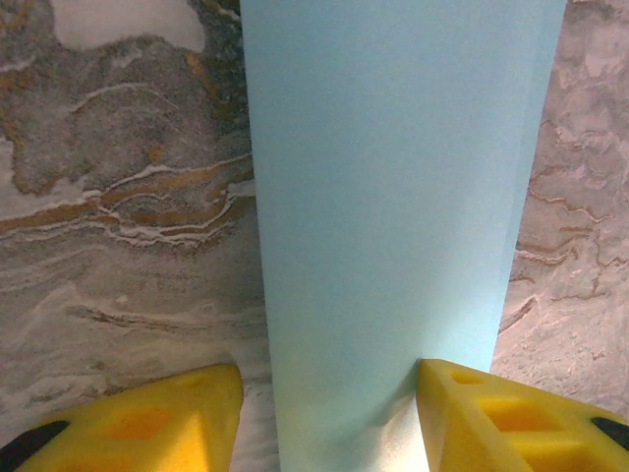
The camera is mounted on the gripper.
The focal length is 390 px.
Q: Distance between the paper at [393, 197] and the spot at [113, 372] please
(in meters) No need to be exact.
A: 0.07 m
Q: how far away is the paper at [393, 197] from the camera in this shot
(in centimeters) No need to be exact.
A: 9 cm
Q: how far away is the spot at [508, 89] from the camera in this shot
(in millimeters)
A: 99 mm
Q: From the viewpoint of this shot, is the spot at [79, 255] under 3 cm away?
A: no
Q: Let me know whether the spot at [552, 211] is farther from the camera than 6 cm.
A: yes
